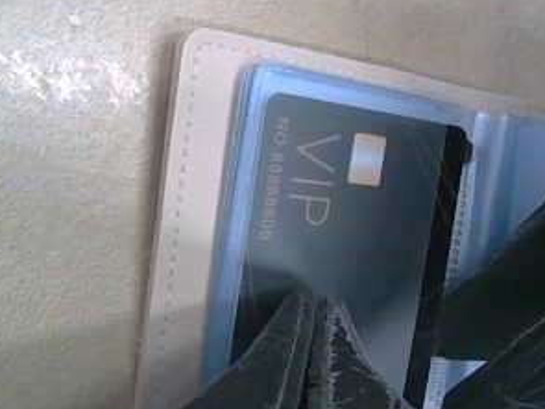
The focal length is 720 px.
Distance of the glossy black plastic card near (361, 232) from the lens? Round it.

17 cm

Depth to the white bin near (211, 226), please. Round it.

Not in view

